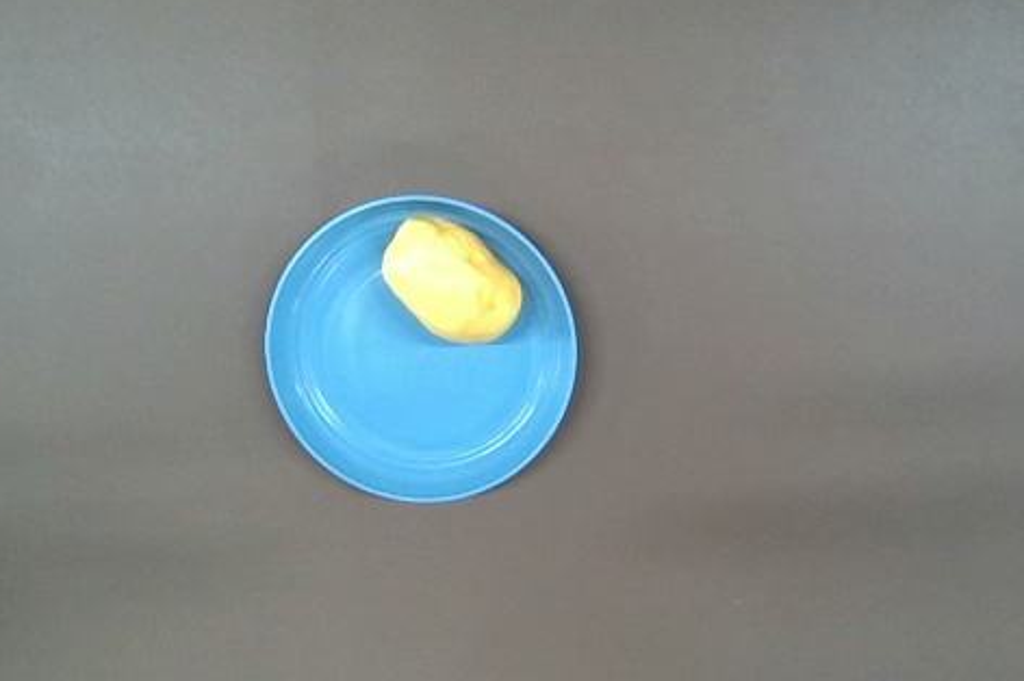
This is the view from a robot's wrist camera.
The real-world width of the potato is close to 6.2 centimetres.
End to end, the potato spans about 8.8 centimetres.
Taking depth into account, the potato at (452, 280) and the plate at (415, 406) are 10.3 centimetres apart.
